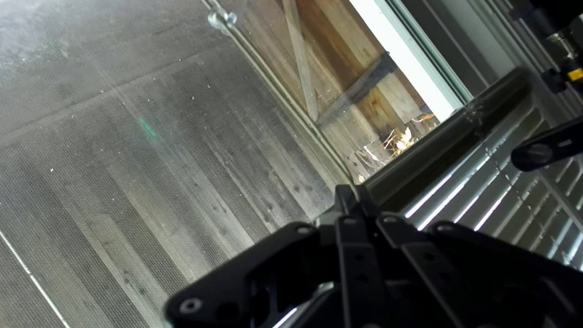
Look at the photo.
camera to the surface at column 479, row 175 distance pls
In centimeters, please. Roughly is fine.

36 cm

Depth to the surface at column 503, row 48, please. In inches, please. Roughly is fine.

17 in

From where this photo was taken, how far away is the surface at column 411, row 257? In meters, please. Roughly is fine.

0.10 m

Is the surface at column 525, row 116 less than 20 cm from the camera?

No

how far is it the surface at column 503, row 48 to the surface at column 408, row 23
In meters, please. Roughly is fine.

0.12 m

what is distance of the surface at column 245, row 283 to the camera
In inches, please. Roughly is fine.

4 in

